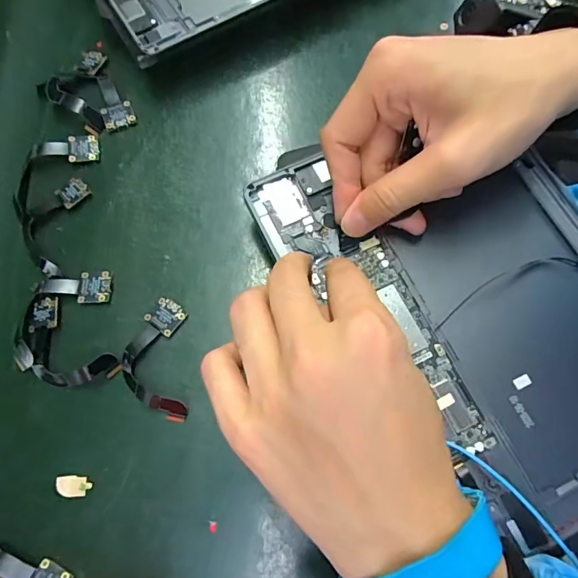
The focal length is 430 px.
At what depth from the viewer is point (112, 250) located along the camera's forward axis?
0.900 ft

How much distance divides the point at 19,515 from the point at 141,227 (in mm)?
173

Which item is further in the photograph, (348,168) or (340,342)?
(348,168)

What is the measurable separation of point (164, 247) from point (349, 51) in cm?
19.7

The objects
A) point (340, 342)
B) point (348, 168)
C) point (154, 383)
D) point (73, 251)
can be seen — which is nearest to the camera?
point (340, 342)

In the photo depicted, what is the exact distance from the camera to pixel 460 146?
198mm

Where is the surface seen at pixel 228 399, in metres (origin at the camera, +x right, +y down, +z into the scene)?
(-0.024, 0.044, 0.175)

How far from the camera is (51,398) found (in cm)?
24.8

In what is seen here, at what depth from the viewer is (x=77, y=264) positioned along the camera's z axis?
0.271 metres

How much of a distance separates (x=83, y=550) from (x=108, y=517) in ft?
0.061

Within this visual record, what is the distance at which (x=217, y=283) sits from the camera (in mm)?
269

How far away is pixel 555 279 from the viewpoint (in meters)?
0.246

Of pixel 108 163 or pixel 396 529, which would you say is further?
pixel 108 163

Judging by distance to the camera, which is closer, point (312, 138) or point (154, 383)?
point (154, 383)

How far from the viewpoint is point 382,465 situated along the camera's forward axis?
15.3cm

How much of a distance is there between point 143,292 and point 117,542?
0.136 meters

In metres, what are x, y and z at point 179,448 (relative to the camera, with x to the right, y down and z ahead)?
(-0.061, 0.089, 0.241)

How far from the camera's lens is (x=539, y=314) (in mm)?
243

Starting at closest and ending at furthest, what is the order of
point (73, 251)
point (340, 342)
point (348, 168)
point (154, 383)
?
point (340, 342) < point (348, 168) < point (154, 383) < point (73, 251)

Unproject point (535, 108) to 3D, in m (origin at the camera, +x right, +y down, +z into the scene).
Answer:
(0.112, -0.082, 0.197)

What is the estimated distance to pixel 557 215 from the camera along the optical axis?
25.1cm

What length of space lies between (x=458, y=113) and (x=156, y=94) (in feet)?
0.692
